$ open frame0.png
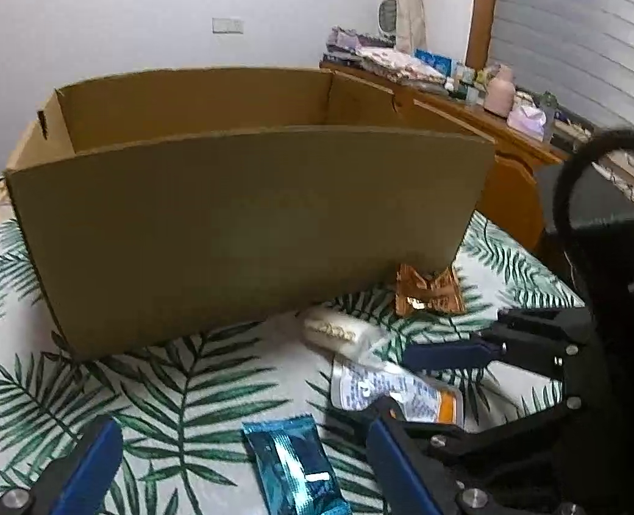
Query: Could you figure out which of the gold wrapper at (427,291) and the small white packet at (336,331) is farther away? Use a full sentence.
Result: Measured from the camera, the farther of the gold wrapper at (427,291) and the small white packet at (336,331) is the gold wrapper.
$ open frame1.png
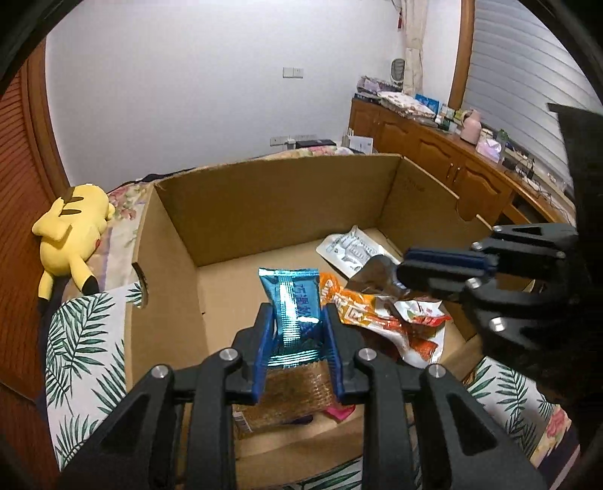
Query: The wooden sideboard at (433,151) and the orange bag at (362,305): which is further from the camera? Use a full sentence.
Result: When the wooden sideboard at (433,151) and the orange bag at (362,305) are compared by camera distance, the farther is the wooden sideboard.
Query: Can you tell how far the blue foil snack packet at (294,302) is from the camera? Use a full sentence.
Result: The distance from the camera to the blue foil snack packet at (294,302) is 11.7 cm.
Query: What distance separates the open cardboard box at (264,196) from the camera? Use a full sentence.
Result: From the lens, the open cardboard box at (264,196) is about 24.3 cm away.
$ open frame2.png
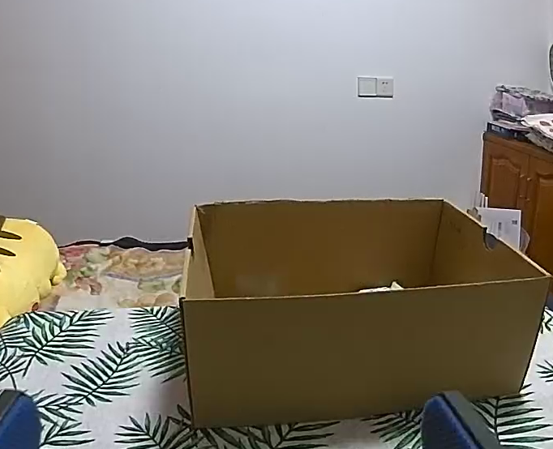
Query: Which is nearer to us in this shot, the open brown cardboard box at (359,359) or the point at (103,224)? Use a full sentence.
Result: Of the point at (103,224) and the open brown cardboard box at (359,359), the one nearer the lens is the open brown cardboard box at (359,359).
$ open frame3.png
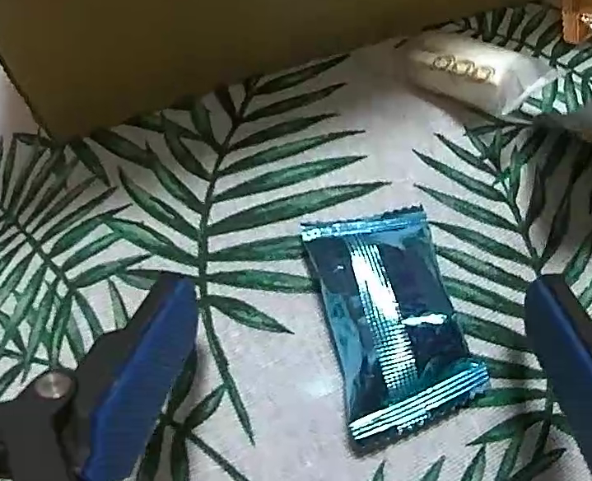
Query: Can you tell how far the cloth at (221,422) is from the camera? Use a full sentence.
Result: Looking through the camera, the cloth at (221,422) is about 13.0 cm away.
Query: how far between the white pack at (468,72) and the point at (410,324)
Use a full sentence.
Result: The distance of the white pack at (468,72) from the point at (410,324) is about 8.6 cm.
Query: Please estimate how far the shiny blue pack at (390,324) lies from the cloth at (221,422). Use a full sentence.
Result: Measured in 3D, the distance from the shiny blue pack at (390,324) to the cloth at (221,422) is 5.2 cm.
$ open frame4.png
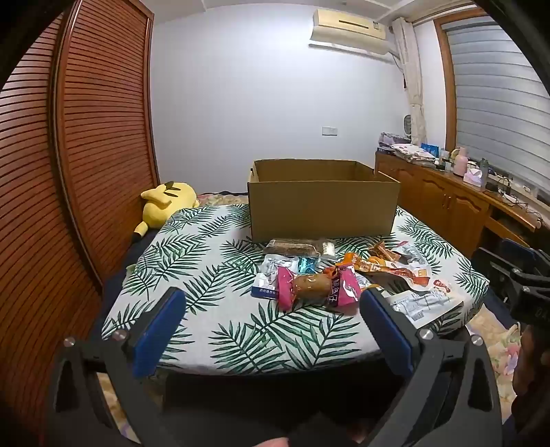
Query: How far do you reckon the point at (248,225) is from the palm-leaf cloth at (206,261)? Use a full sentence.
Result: The vector from the point at (248,225) to the palm-leaf cloth at (206,261) has a length of 15.5 cm.
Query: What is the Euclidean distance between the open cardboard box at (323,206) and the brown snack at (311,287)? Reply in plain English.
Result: Straight-line distance, the open cardboard box at (323,206) to the brown snack at (311,287): 17.1 cm.
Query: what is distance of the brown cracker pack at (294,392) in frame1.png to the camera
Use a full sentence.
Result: The depth of the brown cracker pack at (294,392) in frame1.png is 14.7 cm.
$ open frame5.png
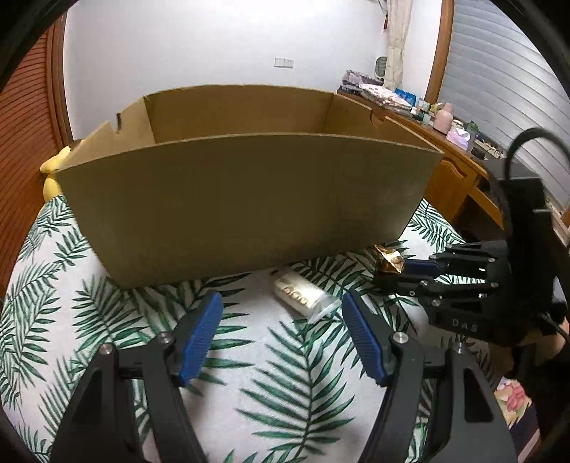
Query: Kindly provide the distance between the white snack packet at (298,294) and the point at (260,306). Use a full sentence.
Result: The real-world distance between the white snack packet at (298,294) and the point at (260,306) is approximately 3.2 cm.
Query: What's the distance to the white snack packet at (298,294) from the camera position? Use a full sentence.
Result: The estimated depth of the white snack packet at (298,294) from the camera is 16.0 cm.
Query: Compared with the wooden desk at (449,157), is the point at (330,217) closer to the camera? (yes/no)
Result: yes
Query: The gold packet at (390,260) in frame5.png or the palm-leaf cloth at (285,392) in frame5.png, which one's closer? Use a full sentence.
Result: In the comparison between the palm-leaf cloth at (285,392) in frame5.png and the gold packet at (390,260) in frame5.png, the closer to the camera is the palm-leaf cloth.
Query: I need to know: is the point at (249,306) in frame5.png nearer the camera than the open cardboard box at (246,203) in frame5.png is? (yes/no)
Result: no
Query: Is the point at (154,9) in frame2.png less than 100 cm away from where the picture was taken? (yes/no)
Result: no
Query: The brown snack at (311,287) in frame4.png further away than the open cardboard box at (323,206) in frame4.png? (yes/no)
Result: no
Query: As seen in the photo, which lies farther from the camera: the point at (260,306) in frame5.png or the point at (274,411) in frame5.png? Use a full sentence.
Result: Checking the point at (260,306) in frame5.png against the point at (274,411) in frame5.png, the farther from the camera turns out to be the point at (260,306) in frame5.png.
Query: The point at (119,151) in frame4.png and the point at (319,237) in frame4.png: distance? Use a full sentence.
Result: A string stretched from the point at (119,151) in frame4.png to the point at (319,237) in frame4.png would measure 93.4 cm.
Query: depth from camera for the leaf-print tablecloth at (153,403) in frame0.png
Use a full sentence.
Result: The range from the camera to the leaf-print tablecloth at (153,403) in frame0.png is 16.8 cm.
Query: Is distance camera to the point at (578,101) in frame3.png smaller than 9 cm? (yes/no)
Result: no
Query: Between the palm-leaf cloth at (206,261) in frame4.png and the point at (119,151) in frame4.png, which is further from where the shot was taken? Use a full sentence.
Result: Of the point at (119,151) in frame4.png and the palm-leaf cloth at (206,261) in frame4.png, the one sitting further away is the point at (119,151) in frame4.png.
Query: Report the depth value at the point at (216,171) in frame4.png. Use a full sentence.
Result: From the lens, the point at (216,171) in frame4.png is about 211.6 cm away.
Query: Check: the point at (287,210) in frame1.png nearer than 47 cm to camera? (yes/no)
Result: yes
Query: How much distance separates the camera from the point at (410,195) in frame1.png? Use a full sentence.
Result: The range from the camera to the point at (410,195) in frame1.png is 27.6 cm.
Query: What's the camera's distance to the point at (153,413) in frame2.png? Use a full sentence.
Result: From where the picture was taken, the point at (153,413) in frame2.png is about 39.6 cm away.
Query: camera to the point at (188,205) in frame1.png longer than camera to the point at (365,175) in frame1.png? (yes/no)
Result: no
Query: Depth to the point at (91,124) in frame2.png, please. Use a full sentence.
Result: The point at (91,124) in frame2.png sits 202.7 cm from the camera.
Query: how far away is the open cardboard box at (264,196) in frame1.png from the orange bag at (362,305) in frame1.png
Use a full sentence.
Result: Measured point to point, the orange bag at (362,305) in frame1.png and the open cardboard box at (264,196) in frame1.png are 15.6 cm apart.
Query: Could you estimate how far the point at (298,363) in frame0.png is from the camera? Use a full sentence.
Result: The camera sees the point at (298,363) in frame0.png at a depth of 21.0 cm.
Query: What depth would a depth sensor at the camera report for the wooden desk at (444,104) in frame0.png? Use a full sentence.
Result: The camera depth at the wooden desk at (444,104) in frame0.png is 147.9 cm.
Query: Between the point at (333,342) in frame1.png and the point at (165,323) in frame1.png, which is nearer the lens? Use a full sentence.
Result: Weighing the point at (165,323) in frame1.png against the point at (333,342) in frame1.png for camera distance, the nearer is the point at (333,342) in frame1.png.
